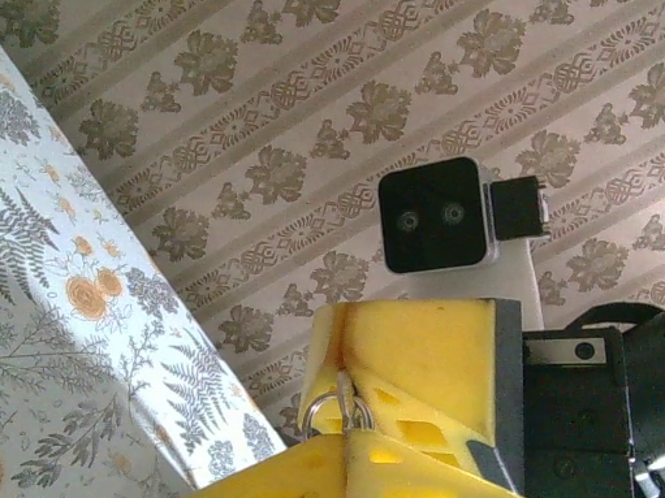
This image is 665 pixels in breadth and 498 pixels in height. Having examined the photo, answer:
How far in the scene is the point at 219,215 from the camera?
600 millimetres

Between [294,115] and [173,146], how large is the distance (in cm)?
14.3

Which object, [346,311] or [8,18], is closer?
[346,311]

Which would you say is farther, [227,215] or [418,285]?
[227,215]

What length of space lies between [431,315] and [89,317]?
0.377m

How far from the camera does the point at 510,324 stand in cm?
12.9

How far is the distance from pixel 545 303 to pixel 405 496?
594 millimetres

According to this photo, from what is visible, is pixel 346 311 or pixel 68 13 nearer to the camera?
pixel 346 311

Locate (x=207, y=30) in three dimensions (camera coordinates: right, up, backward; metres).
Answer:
(-0.134, 0.233, -0.552)

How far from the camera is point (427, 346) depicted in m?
0.110

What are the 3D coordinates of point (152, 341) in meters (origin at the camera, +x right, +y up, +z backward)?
(-0.170, -0.088, -0.476)

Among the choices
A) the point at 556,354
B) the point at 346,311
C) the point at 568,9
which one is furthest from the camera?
the point at 568,9

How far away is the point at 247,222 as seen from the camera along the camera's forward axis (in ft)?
1.969

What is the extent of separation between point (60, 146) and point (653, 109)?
24.53 inches

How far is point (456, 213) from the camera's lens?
0.193 metres

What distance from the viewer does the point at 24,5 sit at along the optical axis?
1.825 ft

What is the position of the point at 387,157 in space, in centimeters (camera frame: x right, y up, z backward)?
(6.1, 10.2, -57.4)

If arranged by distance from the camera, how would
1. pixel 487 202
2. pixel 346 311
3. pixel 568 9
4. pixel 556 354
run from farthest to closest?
pixel 568 9, pixel 487 202, pixel 556 354, pixel 346 311

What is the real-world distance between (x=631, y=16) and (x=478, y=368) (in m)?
0.570

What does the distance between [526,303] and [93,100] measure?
1.797ft

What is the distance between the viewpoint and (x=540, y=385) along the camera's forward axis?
0.531 ft

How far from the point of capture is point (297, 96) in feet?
1.847

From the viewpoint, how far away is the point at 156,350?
1.557 ft
